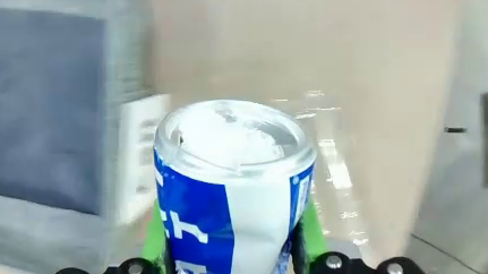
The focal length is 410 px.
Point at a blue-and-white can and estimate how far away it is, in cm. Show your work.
Position in the image: (234, 161)
Endpoints: (164, 224), (294, 224)
Size in the image = 294 - 164 = 130 px
True size: about 4.0 cm
Distance from the camera = focal length * true size / size in the image = 410 * 4.0 / 130 = 12.6 cm
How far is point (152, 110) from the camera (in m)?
0.357
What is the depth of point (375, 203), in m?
0.412
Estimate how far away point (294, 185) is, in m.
0.115
